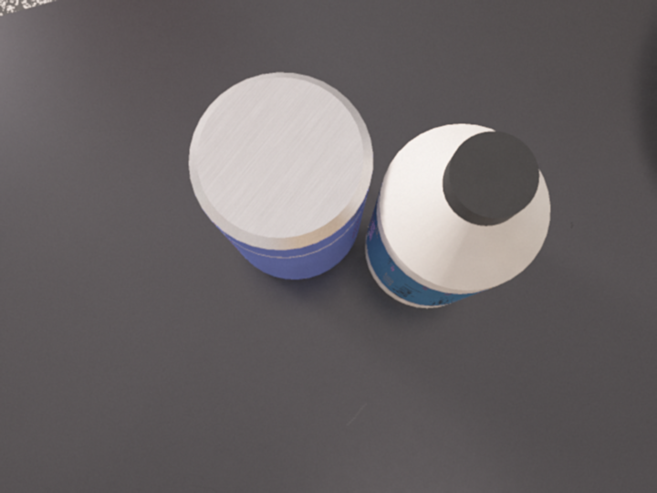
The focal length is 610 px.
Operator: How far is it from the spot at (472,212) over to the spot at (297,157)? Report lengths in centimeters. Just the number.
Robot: 7.6
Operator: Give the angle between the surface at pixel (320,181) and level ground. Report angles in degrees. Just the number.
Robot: 0
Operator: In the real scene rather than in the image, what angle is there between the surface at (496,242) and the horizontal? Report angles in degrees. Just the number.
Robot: 54
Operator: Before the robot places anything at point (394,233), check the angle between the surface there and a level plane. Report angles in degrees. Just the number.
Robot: 54
